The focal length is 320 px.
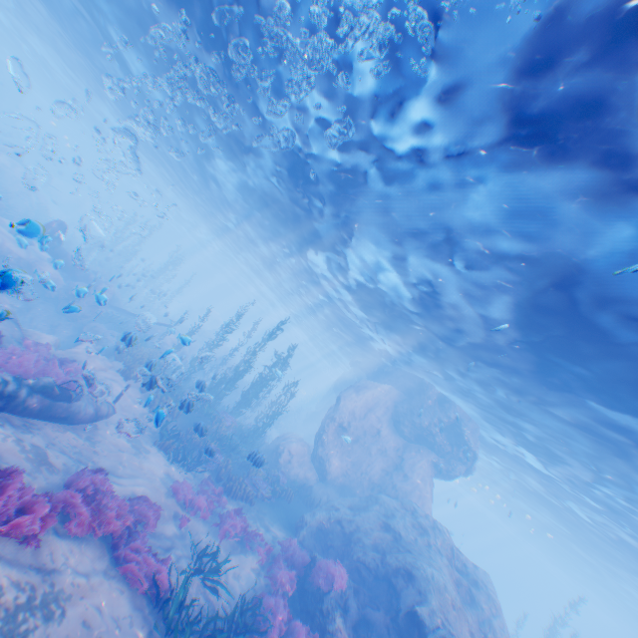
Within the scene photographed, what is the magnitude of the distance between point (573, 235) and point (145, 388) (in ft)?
60.7

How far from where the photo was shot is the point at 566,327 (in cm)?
985

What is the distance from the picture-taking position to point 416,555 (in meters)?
13.8

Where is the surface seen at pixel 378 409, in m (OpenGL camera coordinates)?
(4.43, -6.73, -23.81)

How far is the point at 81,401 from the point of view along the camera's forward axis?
10742 mm

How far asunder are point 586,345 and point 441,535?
39.5 ft

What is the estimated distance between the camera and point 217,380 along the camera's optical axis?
1978 centimetres

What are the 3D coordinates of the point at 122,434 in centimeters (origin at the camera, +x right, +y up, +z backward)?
(-770, -450, -1248)

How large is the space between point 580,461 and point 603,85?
18090 millimetres

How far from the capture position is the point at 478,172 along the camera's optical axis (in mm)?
7918

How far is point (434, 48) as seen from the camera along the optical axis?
255 inches

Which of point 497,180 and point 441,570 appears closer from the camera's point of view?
point 497,180

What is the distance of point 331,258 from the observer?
19219 mm

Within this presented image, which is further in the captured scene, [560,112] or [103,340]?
[103,340]

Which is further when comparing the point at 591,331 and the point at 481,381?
the point at 481,381

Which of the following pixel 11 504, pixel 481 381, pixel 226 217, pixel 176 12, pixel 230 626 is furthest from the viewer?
pixel 226 217

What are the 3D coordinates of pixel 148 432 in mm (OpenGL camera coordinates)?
(-7805, -5165, -14562)

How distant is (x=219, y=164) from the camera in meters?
20.4

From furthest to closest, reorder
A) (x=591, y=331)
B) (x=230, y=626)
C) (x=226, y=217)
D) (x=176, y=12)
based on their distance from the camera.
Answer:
(x=226, y=217), (x=176, y=12), (x=591, y=331), (x=230, y=626)

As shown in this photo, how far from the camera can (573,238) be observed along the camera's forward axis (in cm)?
750

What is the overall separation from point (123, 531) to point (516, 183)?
1258cm

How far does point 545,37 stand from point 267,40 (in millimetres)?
7683

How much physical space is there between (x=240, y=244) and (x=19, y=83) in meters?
44.4
